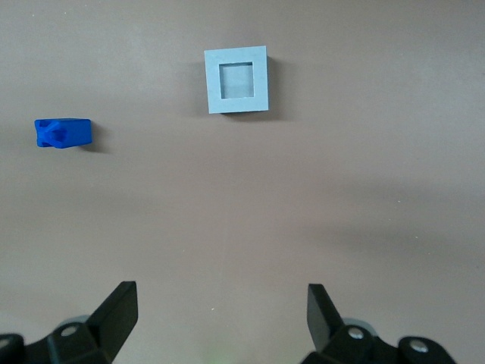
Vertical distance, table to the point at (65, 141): 6.4 centimeters
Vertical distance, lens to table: 53.0 centimeters
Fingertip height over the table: 39.2 centimeters
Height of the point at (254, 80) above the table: 7.4 centimeters
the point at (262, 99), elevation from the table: 7.3 centimeters
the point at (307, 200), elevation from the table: 0.0 centimeters
